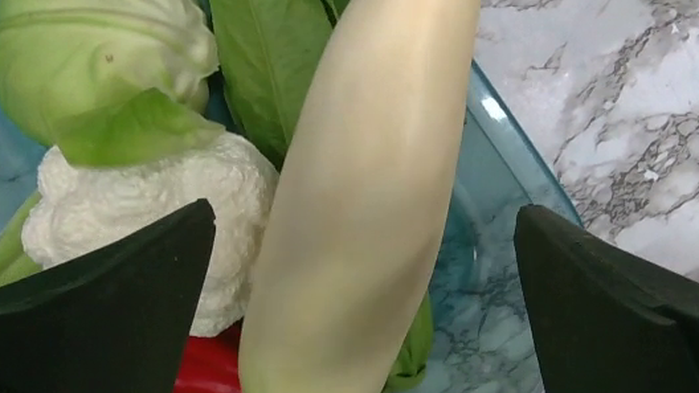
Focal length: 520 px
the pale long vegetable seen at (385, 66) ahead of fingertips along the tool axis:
4.0 cm
